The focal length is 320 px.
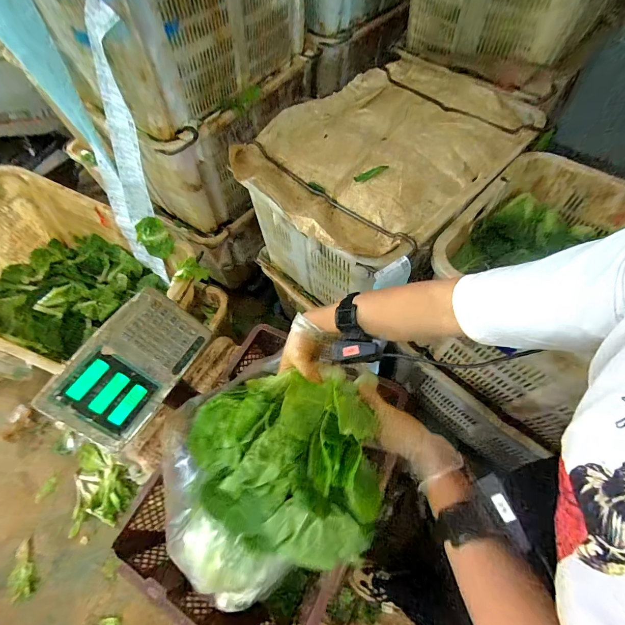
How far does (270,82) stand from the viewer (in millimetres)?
948

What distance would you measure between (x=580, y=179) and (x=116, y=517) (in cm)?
168.8

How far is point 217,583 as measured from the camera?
43.8cm

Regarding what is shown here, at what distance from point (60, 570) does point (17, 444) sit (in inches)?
20.22

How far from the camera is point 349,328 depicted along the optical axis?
1.543 feet

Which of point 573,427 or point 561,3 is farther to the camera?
point 561,3

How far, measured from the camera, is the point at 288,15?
868 mm

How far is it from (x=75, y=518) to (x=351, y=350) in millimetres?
1275

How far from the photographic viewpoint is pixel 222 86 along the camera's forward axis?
33.49 inches

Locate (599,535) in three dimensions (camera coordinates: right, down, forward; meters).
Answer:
(0.202, 0.157, 0.229)

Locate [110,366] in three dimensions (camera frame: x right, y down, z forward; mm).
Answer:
(-324, 87, 512)

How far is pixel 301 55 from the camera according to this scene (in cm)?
101.4

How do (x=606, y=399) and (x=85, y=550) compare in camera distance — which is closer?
(x=606, y=399)

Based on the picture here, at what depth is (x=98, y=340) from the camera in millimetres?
504

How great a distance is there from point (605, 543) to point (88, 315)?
1235mm

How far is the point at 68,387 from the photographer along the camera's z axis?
48.0 cm

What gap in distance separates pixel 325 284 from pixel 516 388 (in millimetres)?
479

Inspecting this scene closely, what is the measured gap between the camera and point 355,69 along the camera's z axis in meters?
1.140

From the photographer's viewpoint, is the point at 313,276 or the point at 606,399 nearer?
the point at 606,399

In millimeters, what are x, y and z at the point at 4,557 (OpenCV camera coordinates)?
(-1007, 798, 1044)

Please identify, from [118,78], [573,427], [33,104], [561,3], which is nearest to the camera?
[573,427]

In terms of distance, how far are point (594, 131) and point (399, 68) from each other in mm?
1087

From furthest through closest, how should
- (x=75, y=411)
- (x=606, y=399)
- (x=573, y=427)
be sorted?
(x=75, y=411), (x=573, y=427), (x=606, y=399)
